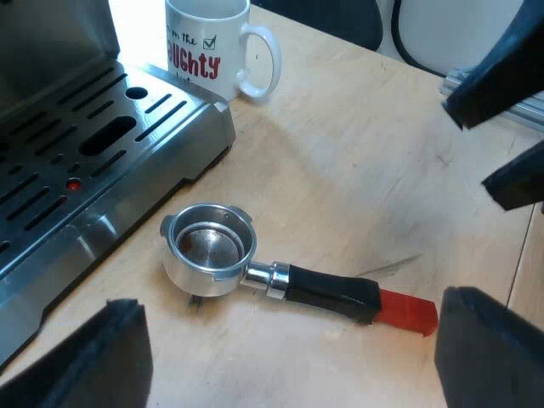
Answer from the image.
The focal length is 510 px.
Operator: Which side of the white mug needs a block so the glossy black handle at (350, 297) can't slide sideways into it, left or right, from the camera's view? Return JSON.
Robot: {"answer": "right"}
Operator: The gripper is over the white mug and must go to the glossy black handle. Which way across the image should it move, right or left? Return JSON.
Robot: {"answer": "right"}
